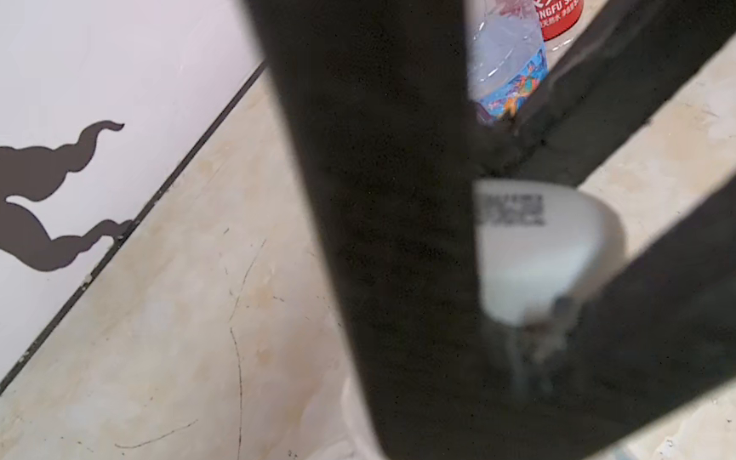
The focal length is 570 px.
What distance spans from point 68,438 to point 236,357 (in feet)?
0.435

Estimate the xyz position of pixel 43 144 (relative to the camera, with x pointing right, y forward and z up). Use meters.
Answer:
(-0.264, 0.537, 0.066)

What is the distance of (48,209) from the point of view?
0.547m

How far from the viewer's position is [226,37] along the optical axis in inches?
24.83

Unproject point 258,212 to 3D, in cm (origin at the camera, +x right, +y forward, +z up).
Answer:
(-8.5, 49.3, 1.4)

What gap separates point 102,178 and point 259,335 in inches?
9.79

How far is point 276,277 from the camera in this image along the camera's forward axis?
445mm

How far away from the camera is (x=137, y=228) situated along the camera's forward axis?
55.0cm

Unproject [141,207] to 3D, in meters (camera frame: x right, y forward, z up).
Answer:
(-0.211, 0.600, 0.020)

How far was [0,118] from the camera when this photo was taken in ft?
1.683

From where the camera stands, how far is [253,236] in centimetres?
48.0

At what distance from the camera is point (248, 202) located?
19.94 inches

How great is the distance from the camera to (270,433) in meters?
0.373

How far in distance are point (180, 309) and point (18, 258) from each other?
0.167 meters

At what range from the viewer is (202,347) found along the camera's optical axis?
0.437 metres
